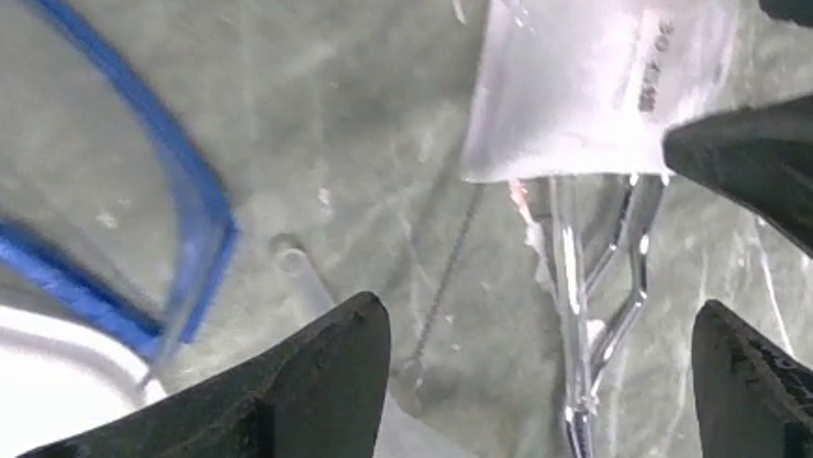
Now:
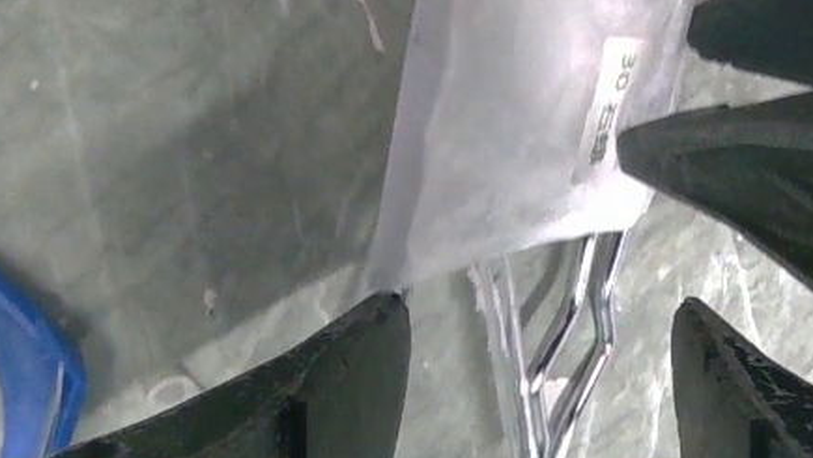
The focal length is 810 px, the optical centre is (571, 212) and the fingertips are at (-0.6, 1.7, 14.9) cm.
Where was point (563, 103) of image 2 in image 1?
[611, 61]
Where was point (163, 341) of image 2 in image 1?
[288, 221]
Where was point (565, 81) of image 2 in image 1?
[613, 43]
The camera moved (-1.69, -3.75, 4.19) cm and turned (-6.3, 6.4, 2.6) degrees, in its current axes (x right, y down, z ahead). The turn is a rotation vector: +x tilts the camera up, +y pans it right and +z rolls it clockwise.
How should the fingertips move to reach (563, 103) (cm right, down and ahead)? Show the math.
In image 1: (611, 61)
Lens distortion: small
Corrected for the turn = (611, 61) rotated by (6.3, -6.4, -2.6) degrees = (511, -33)
Parallax in y = -33 - 103 = -136 px
Pixels from centre = -33 - 212 = -245 px
Depth = (focal length × move down - pixels from centre × move ahead) / parallax = (810 × (-3.75) - (-245) × 4.19) / (-136) = (-3037.5 - (-1026.55)) / (-136) = -2010.95 / (-136) = 14.8 cm
Right of the camera = (x - centre x) × depth / focal length = (563 - 571) × 14.8 / 810 = -0.1 cm
Down from the camera = (y - centre y) × depth / focal length = (103 - 212) × 14.8 / 810 = -2.0 cm
From the fingertips = (right, down, depth) - fingertips = (-0.1, -2.0, 14.8) - (-0.6, 1.7, 14.9) = (0.5, -3.7, -0.1) cm
Is that point where the fingertips would close? no
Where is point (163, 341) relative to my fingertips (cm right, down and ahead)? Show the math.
In image 1: (288, 221)
Lens distortion: small
Corrected for the turn = (288, 221) rotated by (6.3, -6.4, -2.6) degrees = (179, 146)
Parallax in y = 146 - 341 = -195 px
Pixels from centre = 146 - 212 = -66 px
Depth = (focal length × move down - pixels from centre × move ahead) / parallax = (810 × (-3.75) - (-66) × 4.19) / (-195) = (-3037.5 - (-276.54)) / (-195) = -2760.96 / (-195) = 14.2 cm
Right of the camera = (x - centre x) × depth / focal length = (163 - 571) × 14.2 / 810 = -7.2 cm
Down from the camera = (y - centre y) × depth / focal length = (341 - 212) × 14.2 / 810 = 2.3 cm
From the fingertips = (right, down, depth) - fingertips = (-7.2, 2.3, 14.2) - (-0.6, 1.7, 14.9) = (-6.6, 0.6, -0.7) cm
Is that point where the fingertips would close? no
